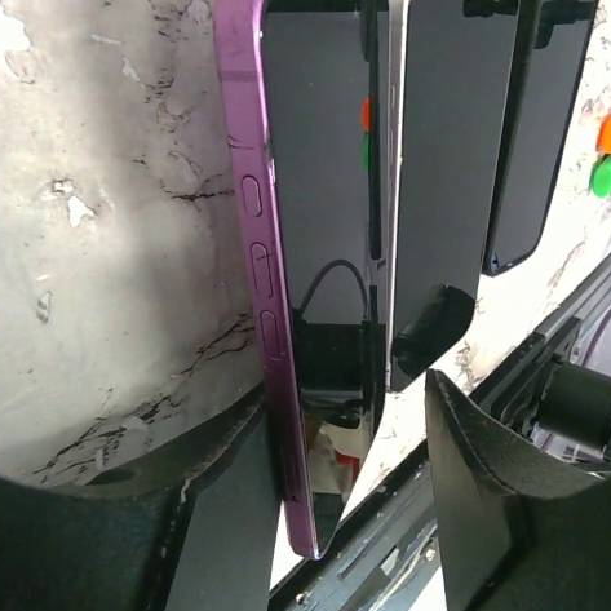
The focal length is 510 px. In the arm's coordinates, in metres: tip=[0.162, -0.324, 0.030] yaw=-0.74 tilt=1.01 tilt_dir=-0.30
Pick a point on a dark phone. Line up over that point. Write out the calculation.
Dark phone: at (553, 26)
Where the gripper would land: (310, 359)
Error right in the image: about 0.142 m
Error up in the image: about 0.093 m
Image right, in the arm's axes = (cos(yaw), sin(yaw)) = (cos(-0.74), sin(-0.74)) = (0.738, -0.674)
Image up, in the arm's axes = (-sin(yaw), cos(yaw)) = (0.674, 0.738)
Move = error right * image right + error up * image up = 0.142 * (0.738, -0.674) + 0.093 * (0.674, 0.738) = (0.167, -0.027) m
Goal = tip + move = (0.162, -0.324) + (0.167, -0.027) = (0.329, -0.351) m
Distance to move = sqrt(0.167^2 + (-0.027)^2) = 0.169 m
Lined up before moving (within 0.02 m)? 0.169 >= 0.02, so no
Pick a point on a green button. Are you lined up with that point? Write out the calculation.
Green button: at (607, 173)
Where the gripper would land: (310, 359)
Error right in the image: about 0.314 m
Error up in the image: about -0.002 m
Image right, in the arm's axes = (cos(yaw), sin(yaw)) = (cos(-0.74), sin(-0.74)) = (0.738, -0.674)
Image up, in the arm's axes = (-sin(yaw), cos(yaw)) = (0.674, 0.738)
Move = error right * image right + error up * image up = 0.314 * (0.738, -0.674) + (-0.002) * (0.674, 0.738) = (0.230, -0.213) m
Goal = tip + move = (0.162, -0.324) + (0.230, -0.213) = (0.392, -0.537) m
Distance to move = sqrt(0.230^2 + (-0.213)^2) = 0.313 m
Lined up (within 0.02 m)? 0.313 >= 0.02, so no
